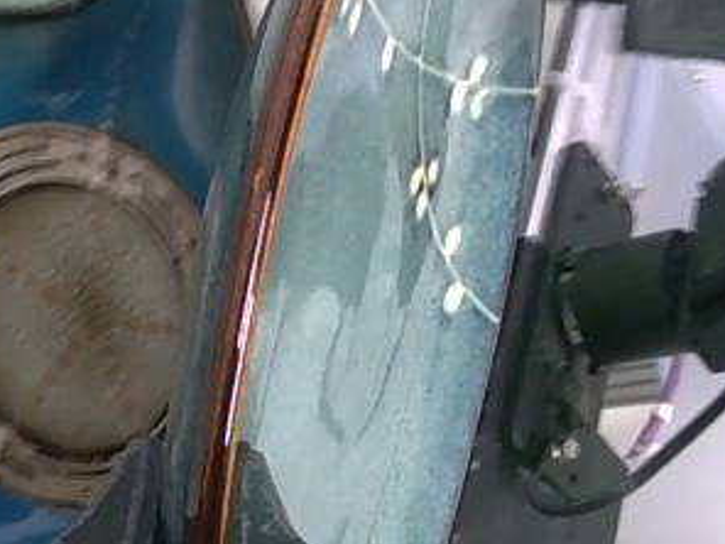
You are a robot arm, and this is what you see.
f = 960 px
| camera-to-point 79,525 distance | 4.0 inches |
| measured depth of point 255,540 | 3.9 inches |
| depth reading for point 363,37 | 6.7 inches |
| point 297,72 ↔ point 500,501 distance | 15.0 inches |
| estimated depth of point 500,501 | 17.6 inches |
| farther from viewpoint point 165,241 vs point 297,72 | point 165,241 |
| point 395,82 range from camera | 7.8 inches |
